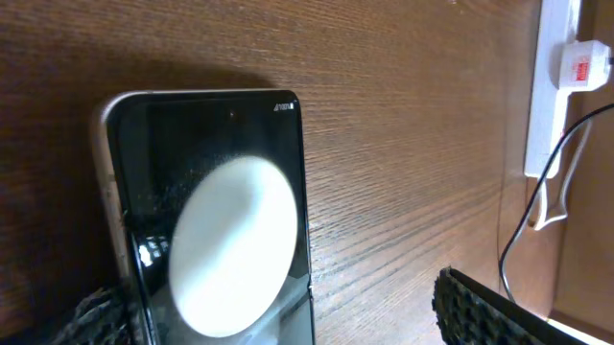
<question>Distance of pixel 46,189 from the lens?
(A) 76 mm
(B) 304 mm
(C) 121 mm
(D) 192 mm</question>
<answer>(A) 76 mm</answer>
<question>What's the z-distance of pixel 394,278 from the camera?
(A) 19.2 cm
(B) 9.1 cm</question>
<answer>(A) 19.2 cm</answer>
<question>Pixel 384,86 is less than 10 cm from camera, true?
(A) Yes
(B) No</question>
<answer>(B) No</answer>
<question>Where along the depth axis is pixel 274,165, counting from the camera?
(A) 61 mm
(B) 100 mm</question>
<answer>(B) 100 mm</answer>
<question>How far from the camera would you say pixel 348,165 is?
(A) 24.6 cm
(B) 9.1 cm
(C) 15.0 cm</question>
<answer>(C) 15.0 cm</answer>
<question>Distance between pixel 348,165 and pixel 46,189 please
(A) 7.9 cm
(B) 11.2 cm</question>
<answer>(B) 11.2 cm</answer>
